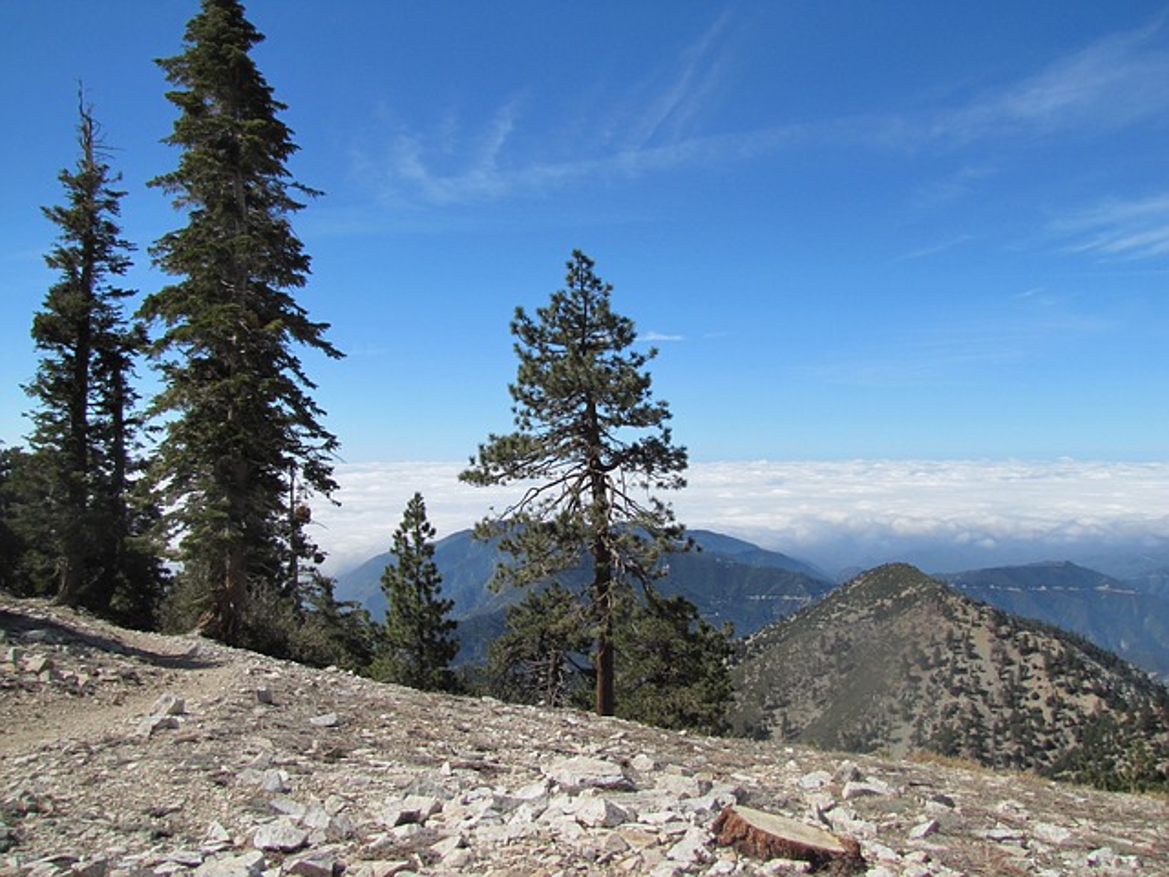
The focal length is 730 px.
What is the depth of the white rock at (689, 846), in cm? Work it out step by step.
Edge pixels: (666, 853), (712, 853)
Physical span ≈ 34.4 cm
Apparent span = 712 - 666 = 46 px
Depth = focal length × physical span / apparent span = 730 × 34.4 / 46 = 545.9 cm
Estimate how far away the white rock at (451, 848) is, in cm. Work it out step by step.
Edge pixels: (434, 852), (465, 840)
Physical span ≈ 25.7 cm
Apparent span = √((465 - 434)² + (852 - 840)²) = 33 px
Depth = focal length × physical span / apparent span = 730 × 25.7 / 33 = 568.5 cm
